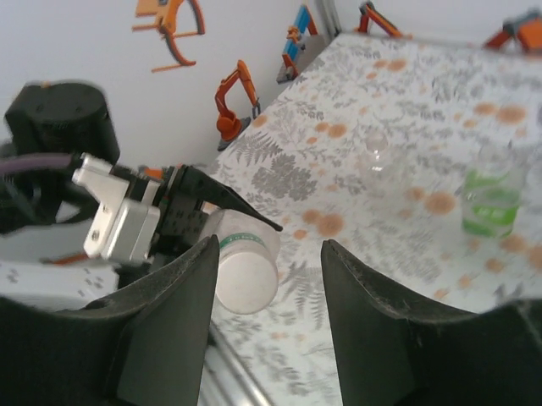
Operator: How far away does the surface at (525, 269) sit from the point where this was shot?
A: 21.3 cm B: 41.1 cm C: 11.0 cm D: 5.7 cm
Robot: B
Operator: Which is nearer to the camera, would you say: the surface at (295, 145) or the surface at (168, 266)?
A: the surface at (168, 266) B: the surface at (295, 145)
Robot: A
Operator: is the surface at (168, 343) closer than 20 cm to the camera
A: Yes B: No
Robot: A
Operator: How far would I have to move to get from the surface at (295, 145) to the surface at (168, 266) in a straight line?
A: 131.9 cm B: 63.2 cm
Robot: B
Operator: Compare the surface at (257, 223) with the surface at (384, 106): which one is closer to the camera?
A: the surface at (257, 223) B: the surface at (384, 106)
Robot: A
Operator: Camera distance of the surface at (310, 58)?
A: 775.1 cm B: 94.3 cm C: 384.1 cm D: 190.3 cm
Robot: B
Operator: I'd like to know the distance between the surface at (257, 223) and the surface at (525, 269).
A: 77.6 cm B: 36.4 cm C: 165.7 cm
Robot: B
